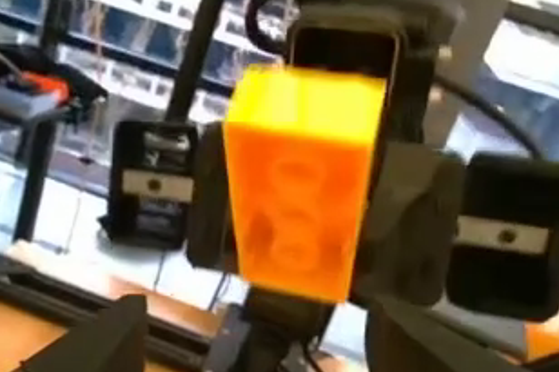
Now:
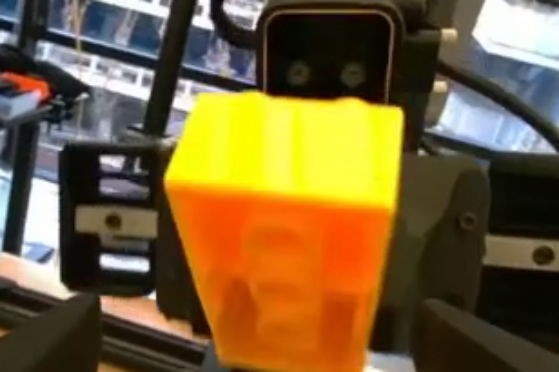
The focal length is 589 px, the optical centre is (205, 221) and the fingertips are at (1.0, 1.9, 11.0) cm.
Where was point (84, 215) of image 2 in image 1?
[130, 177]
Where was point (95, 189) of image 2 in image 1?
[140, 159]
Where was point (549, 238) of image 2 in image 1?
[512, 222]
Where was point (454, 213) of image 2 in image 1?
[434, 191]
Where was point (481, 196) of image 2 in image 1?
[458, 181]
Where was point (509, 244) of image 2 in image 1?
[478, 225]
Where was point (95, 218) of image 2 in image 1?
[139, 181]
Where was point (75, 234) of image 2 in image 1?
[121, 194]
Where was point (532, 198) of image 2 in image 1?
[503, 191]
